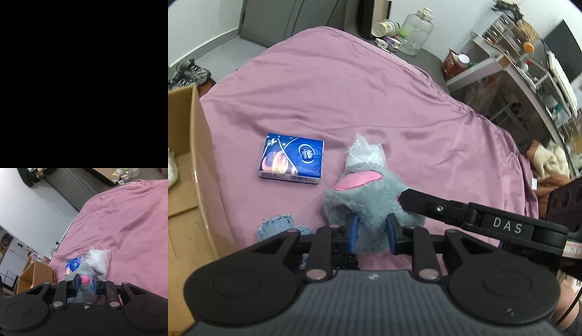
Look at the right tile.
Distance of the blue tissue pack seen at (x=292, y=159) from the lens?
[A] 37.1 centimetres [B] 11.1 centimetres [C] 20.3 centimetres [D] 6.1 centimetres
C
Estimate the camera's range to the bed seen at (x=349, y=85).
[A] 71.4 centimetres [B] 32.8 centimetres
B
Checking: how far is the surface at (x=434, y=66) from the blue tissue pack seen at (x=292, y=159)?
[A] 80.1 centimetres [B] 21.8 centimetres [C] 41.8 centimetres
A
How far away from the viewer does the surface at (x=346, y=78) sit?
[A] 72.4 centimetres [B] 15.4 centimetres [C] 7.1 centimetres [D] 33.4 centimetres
D
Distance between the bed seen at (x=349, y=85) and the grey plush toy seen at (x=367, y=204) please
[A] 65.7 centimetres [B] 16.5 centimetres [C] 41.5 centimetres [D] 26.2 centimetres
D
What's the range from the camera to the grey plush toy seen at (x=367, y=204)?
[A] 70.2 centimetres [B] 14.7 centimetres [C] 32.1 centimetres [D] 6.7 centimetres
B
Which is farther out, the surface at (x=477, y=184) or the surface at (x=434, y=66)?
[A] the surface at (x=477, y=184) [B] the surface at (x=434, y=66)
B
